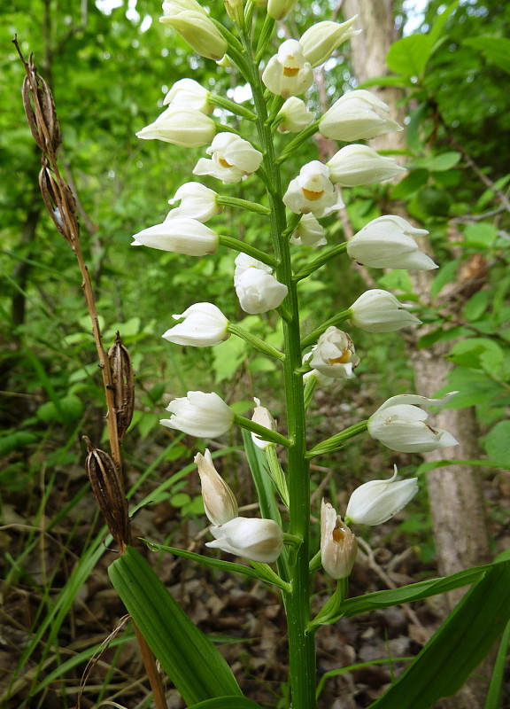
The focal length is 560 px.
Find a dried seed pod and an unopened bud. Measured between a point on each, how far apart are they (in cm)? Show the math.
Dried seed pod: pixel (108, 493), depth ~ 11.5 cm
Unopened bud: pixel (336, 543), depth ~ 11.4 cm
Gap across the image ~ 4.8 cm
Depth gap = 11.5 - 11.4 = 0.1 cm
Straight-line distance = sqrt(gap across the image**2 + depth gap**2) = sqrt(4.8**2 + 0.1**2) = 4.8 cm
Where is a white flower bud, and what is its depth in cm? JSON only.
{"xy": [409, 424], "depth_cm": 12.1}
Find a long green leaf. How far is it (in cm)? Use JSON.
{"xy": [172, 632], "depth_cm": 11.6}
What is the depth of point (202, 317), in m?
0.131
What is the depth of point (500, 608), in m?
0.108
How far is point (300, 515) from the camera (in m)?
0.127
